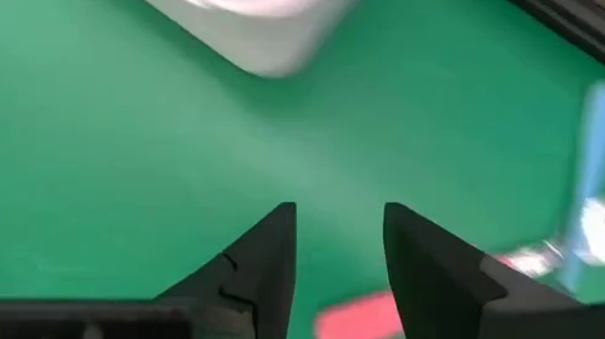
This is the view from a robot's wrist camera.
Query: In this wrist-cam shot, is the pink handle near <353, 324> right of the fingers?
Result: Yep
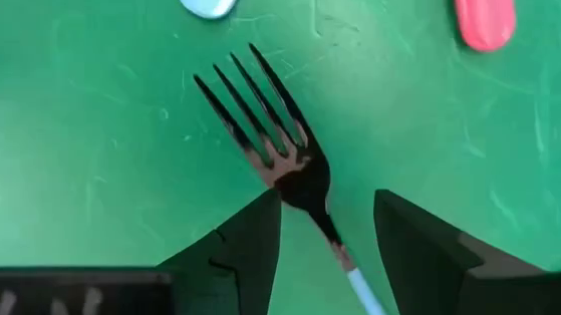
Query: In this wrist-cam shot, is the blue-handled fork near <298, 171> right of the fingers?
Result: Nope
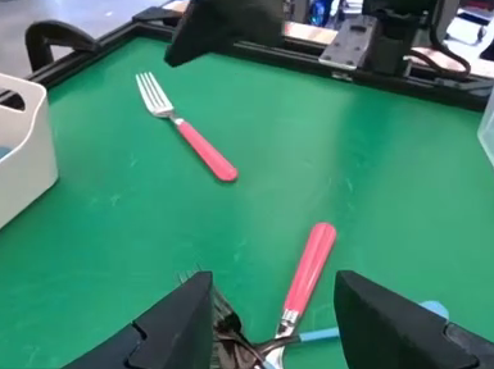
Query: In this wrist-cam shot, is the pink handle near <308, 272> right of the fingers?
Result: Yep
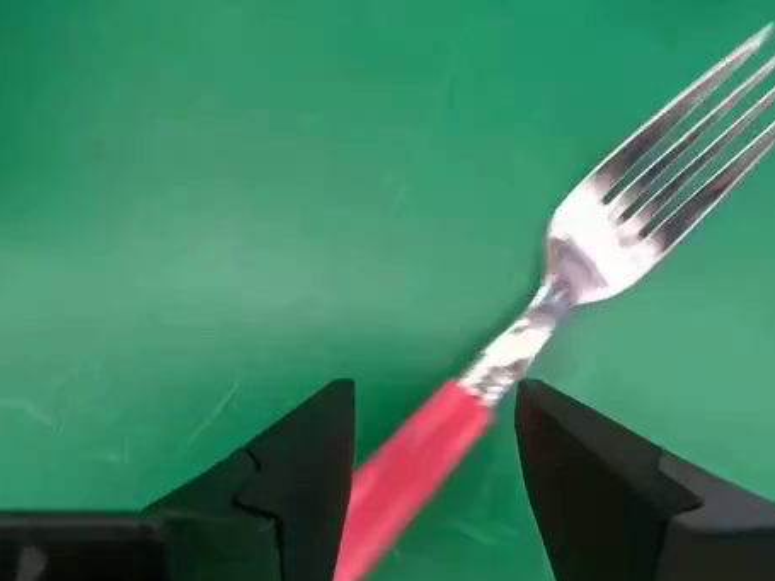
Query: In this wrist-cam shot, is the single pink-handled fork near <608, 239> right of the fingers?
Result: Yep
